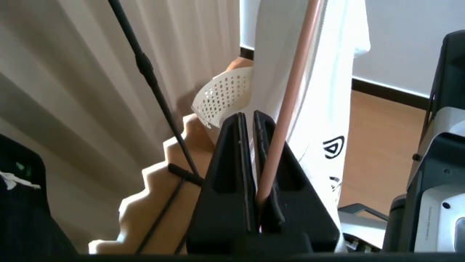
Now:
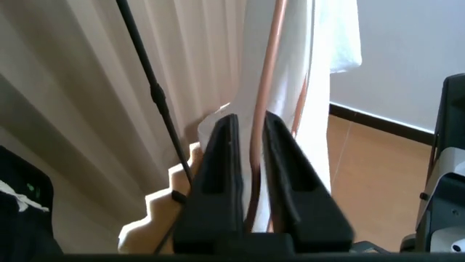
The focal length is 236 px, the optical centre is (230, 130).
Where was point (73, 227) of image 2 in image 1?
[71, 203]
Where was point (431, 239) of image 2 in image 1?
[421, 198]
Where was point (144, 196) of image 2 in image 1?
[141, 170]
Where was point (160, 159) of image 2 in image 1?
[153, 133]
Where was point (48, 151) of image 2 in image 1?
[35, 129]
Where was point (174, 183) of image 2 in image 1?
[170, 156]
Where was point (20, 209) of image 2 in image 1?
[8, 188]
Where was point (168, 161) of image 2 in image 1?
[162, 135]
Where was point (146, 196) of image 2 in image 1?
[142, 170]
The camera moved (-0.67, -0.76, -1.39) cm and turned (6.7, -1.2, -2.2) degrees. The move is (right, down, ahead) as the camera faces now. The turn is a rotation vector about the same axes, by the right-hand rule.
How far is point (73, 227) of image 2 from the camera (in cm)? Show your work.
Same point in image 1: (71, 203)
Lens distortion: small
With the camera's turn undone = (71, 203) rotated by (-6.7, 1.2, 2.2) degrees = (68, 227)
Parallax in x = 68 − 73 = -5 px, too small to triangulate
Depth by eye ≈ 86.9 cm
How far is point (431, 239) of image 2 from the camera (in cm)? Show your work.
Same point in image 1: (421, 198)
Lens distortion: small
With the camera's turn undone = (421, 198) rotated by (-6.7, 1.2, 2.2) degrees = (435, 239)
Parallax in x = 435 − 431 = 4 px, too small to triangulate
Depth by eye ≈ 29.9 cm
